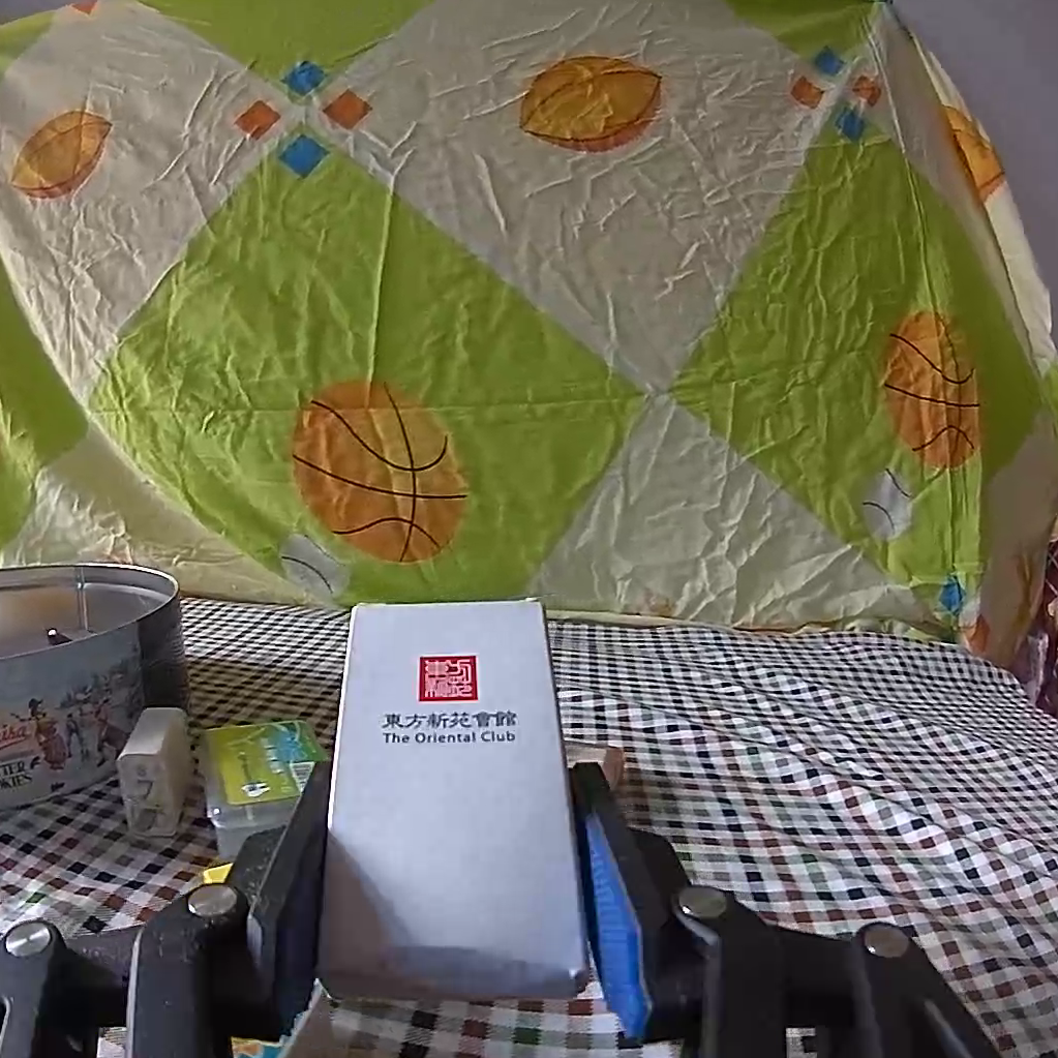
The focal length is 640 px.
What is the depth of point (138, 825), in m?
0.217
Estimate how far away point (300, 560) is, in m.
0.583
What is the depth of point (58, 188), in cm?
46.9
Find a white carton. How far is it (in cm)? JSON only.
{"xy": [453, 895], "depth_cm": 9.0}
